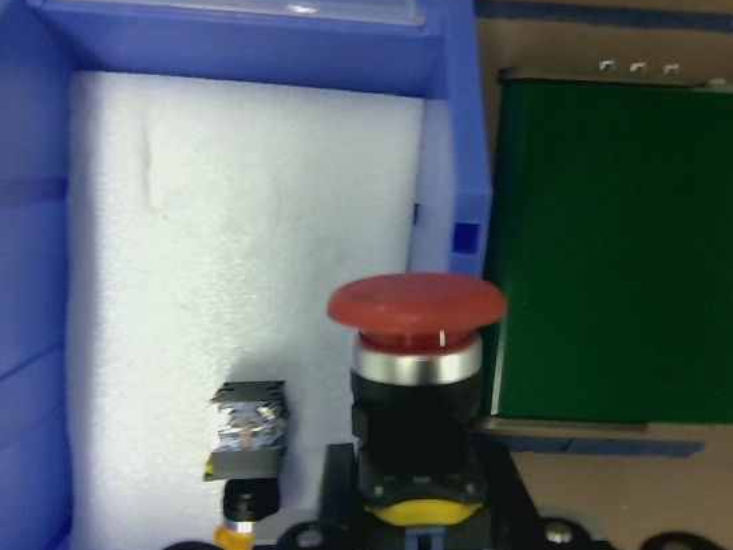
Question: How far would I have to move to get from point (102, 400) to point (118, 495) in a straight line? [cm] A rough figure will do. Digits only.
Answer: 5

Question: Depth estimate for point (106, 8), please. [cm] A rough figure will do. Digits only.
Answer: 26

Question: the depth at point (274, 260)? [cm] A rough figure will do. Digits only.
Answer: 31

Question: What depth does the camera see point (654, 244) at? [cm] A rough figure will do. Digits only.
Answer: 27

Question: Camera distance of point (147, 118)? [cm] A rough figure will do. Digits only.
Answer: 30

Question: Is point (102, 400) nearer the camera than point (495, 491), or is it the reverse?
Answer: point (495, 491)

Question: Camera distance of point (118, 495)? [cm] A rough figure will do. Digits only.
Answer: 32

